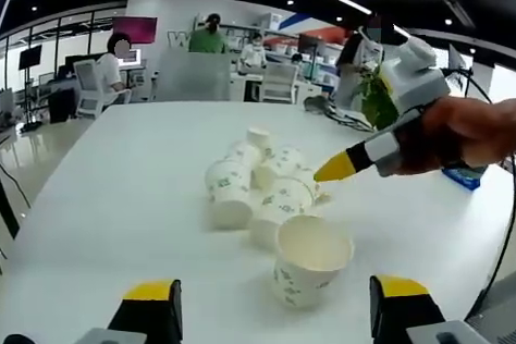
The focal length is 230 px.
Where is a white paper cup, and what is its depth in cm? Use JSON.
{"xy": [284, 160], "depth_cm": 40.2}
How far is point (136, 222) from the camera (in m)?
0.28
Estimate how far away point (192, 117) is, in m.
0.79
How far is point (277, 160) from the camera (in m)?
0.40
